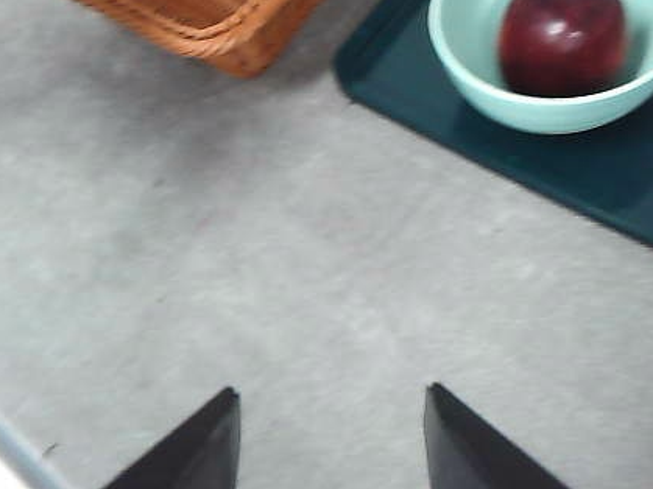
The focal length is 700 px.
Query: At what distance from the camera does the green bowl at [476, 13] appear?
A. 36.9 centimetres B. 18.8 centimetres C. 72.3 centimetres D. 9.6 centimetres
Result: A
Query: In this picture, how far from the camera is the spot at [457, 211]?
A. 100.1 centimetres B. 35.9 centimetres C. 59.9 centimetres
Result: B
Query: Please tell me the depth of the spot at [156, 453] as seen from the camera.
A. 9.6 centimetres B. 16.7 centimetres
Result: A
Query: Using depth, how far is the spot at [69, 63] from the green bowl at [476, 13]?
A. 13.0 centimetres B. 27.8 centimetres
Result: B
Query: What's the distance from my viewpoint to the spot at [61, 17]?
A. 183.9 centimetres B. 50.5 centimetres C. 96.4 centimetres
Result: B
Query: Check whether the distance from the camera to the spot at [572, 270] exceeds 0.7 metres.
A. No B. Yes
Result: A
